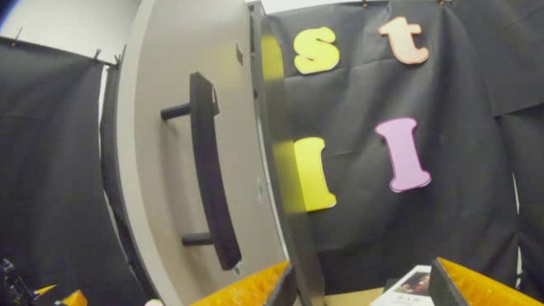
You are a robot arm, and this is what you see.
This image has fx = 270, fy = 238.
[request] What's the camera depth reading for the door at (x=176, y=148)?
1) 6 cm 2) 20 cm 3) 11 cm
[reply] 2)
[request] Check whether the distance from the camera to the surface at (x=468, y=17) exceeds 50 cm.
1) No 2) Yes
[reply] 2)
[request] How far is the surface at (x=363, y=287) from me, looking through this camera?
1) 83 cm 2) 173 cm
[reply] 1)
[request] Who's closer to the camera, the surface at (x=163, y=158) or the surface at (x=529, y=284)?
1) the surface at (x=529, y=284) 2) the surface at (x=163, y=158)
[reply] 2)
